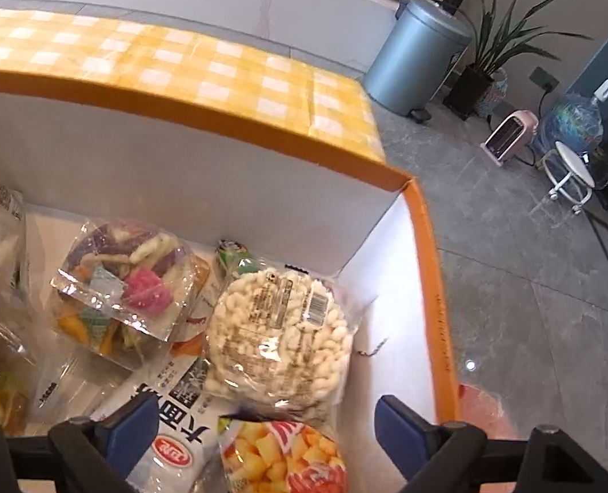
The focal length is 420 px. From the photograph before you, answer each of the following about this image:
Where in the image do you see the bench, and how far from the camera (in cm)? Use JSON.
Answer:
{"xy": [138, 58], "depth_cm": 42.4}

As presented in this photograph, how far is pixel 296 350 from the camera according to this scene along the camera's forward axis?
22.8 cm

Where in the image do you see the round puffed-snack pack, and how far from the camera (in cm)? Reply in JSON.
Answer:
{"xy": [281, 338], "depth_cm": 22.9}

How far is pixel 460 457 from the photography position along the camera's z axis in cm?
7.4

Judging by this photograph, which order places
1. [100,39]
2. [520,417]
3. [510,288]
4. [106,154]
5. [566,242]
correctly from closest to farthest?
[106,154], [100,39], [520,417], [510,288], [566,242]

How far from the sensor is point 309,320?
0.784ft

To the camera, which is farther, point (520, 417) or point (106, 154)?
point (520, 417)

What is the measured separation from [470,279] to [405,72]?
72.6 centimetres

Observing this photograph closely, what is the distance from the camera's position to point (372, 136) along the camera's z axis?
493 mm

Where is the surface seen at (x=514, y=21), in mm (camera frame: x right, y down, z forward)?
(915, -996, 1514)

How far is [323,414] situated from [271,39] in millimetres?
1480

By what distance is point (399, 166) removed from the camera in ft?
4.135

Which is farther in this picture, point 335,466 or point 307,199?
point 307,199

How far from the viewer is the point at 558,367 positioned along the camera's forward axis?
1045mm

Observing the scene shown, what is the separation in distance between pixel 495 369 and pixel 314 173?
2.924 feet

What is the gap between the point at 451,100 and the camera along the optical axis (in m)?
1.658

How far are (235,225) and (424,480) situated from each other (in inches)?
9.07

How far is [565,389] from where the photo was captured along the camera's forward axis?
3.308 ft

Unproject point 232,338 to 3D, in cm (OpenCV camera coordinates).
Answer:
(-3.8, 4.8, 22.1)
